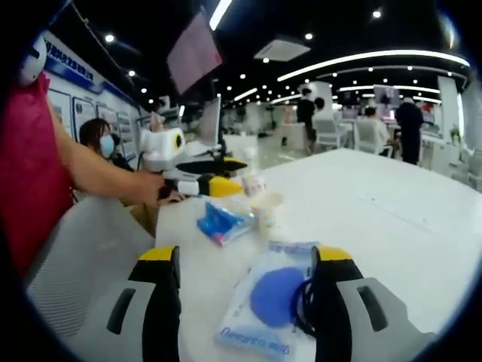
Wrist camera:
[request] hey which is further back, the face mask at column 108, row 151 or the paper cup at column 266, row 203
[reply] The face mask, I'd say.
